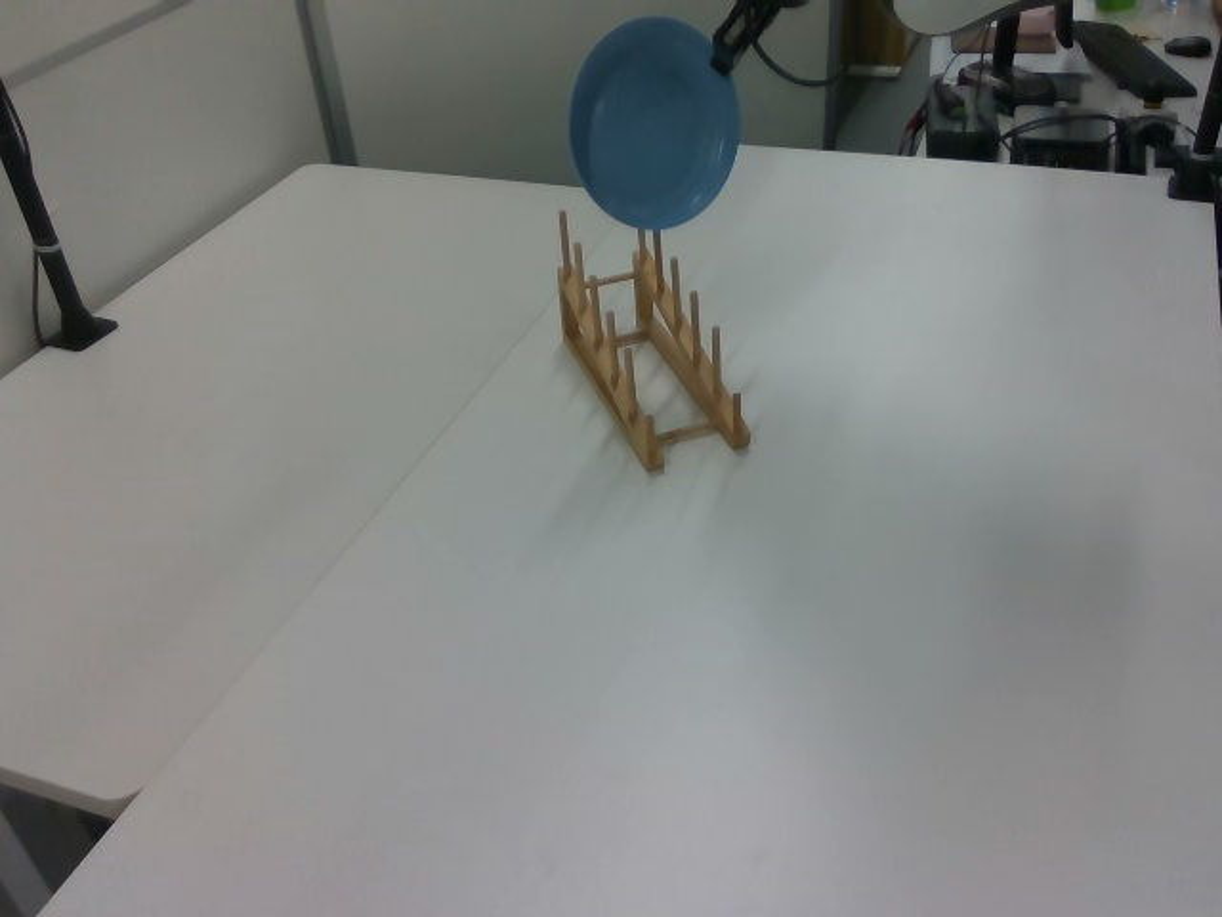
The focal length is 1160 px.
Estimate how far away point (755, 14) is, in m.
1.05
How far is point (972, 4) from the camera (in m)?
0.87
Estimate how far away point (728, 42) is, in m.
1.06
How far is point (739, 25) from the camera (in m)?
1.05
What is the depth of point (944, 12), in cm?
87.7
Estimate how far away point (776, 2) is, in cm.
103.2
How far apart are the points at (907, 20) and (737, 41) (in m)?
0.20
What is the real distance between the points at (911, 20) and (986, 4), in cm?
5.5
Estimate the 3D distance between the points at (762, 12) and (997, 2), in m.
0.24
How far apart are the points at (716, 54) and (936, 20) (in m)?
0.31
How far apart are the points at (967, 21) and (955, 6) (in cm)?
2.1
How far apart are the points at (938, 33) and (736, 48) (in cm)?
21.5
